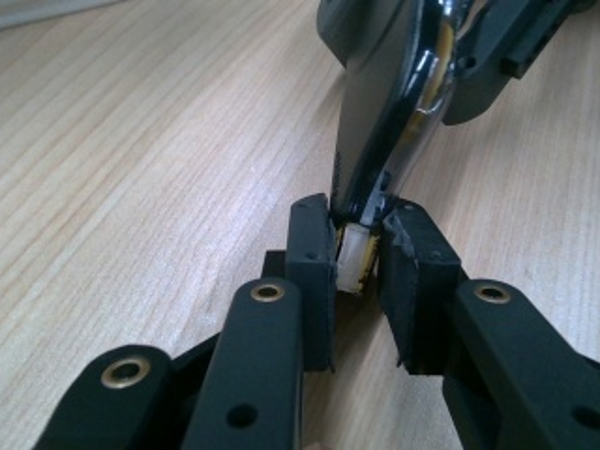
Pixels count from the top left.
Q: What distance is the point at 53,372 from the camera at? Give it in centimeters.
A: 9.6 centimeters.
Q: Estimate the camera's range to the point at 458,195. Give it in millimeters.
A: 127 millimeters.
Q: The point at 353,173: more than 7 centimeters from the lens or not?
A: Yes.
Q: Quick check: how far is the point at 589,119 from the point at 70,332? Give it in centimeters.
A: 18.4 centimeters.
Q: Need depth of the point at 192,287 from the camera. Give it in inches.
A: 4.2 inches.
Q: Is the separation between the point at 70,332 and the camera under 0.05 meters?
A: No.
